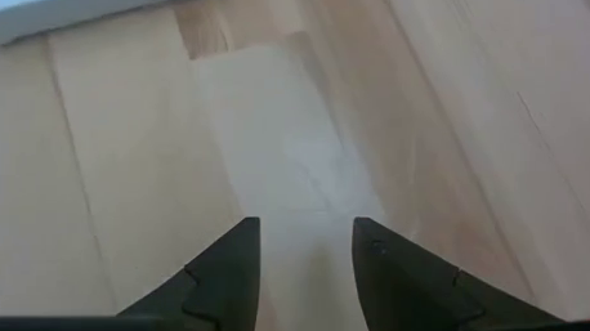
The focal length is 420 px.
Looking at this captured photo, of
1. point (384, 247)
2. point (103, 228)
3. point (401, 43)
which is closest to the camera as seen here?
point (384, 247)

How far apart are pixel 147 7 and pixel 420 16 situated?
0.331 ft

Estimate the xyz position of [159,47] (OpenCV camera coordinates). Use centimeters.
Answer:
(-4.7, -4.1, 14.2)

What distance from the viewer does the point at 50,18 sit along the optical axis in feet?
0.432

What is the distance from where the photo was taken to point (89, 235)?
0.122 m

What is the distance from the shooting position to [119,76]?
13.7cm

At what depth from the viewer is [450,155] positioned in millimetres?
146

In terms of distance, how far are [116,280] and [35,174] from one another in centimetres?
4.2

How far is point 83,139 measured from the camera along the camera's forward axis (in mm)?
129

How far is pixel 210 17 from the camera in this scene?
0.148m

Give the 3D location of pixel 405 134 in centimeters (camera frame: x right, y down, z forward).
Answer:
(3.7, -1.1, 14.5)

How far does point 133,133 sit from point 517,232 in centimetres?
12.9

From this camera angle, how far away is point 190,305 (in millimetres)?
61

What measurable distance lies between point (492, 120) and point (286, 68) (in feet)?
0.246

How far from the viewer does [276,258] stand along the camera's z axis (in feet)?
0.420

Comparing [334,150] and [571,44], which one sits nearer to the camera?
[334,150]

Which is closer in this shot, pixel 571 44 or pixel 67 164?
pixel 67 164

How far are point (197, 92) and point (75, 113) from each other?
0.132ft

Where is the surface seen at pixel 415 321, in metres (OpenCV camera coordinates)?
(0.020, 0.027, 0.073)

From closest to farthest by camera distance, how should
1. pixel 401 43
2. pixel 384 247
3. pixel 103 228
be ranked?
pixel 384 247, pixel 103 228, pixel 401 43

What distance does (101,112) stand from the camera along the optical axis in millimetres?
133

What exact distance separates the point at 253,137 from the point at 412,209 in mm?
57

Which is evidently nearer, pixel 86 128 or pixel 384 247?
pixel 384 247
